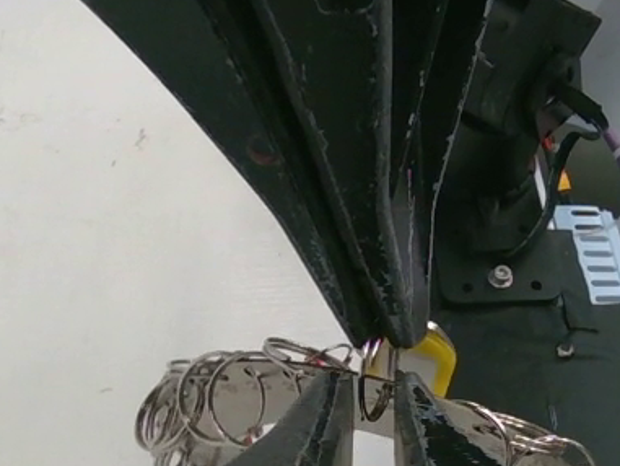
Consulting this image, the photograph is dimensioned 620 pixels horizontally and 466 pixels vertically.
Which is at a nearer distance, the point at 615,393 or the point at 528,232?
the point at 615,393

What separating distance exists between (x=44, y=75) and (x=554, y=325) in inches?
14.46

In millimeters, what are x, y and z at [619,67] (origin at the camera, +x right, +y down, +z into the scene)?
(227, -121, 510)

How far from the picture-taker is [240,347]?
37.6cm

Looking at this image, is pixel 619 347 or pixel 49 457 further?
pixel 619 347

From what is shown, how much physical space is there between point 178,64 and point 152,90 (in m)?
0.40

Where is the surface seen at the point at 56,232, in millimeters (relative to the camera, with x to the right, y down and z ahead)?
(-145, 1, 423)

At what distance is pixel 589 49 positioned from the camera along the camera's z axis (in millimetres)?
521

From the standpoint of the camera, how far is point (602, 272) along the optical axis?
40.0 cm

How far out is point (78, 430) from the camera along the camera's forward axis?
34.9 centimetres

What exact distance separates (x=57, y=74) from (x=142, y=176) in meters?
0.11

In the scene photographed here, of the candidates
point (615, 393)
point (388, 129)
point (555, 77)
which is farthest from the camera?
point (615, 393)

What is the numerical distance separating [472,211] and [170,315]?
0.599 feet

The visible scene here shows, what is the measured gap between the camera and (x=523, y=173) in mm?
407

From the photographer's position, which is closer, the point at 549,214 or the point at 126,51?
the point at 549,214

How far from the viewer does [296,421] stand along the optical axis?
0.11 m

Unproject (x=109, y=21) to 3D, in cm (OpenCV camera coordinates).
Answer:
(-2.6, -2.8, 9.9)

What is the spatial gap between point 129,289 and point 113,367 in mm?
48

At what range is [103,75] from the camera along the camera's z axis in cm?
50.0

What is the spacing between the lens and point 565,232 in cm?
41.3

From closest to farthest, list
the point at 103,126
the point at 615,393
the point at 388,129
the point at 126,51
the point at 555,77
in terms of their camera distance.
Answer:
the point at 388,129 → the point at 555,77 → the point at 615,393 → the point at 103,126 → the point at 126,51

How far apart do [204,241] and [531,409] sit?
0.21 m

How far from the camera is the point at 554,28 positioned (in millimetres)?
314
